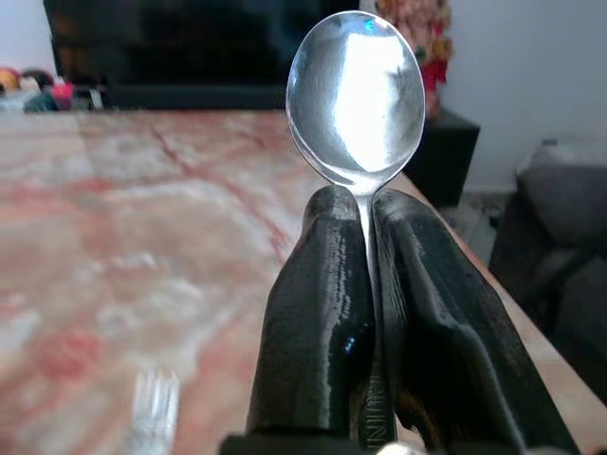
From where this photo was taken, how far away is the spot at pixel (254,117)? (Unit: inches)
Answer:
approx. 31.1 inches
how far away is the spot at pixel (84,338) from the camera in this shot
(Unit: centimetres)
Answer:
approx. 27.2 centimetres
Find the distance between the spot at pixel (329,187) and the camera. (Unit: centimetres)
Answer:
approx. 9.7 centimetres
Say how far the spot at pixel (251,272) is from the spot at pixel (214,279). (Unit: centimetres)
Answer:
approx. 3.3 centimetres
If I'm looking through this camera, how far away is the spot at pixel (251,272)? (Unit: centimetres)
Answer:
approx. 34.1 centimetres
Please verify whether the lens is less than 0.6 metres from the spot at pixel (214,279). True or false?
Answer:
true
